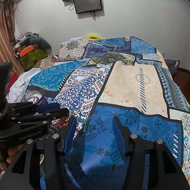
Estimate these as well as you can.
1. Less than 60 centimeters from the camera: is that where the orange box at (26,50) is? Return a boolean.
false
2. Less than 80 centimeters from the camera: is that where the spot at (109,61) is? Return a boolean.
true
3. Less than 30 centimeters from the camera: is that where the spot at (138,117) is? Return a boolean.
true
